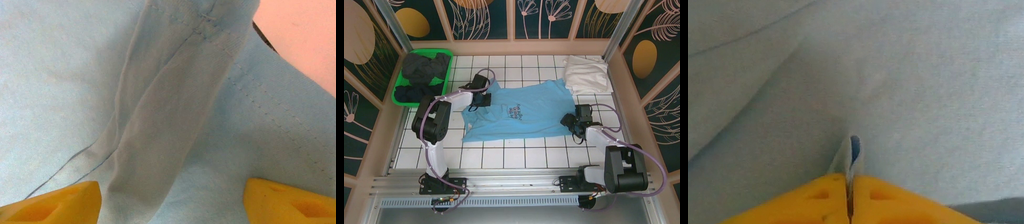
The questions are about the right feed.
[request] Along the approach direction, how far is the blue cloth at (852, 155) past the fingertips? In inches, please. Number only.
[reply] 0.4
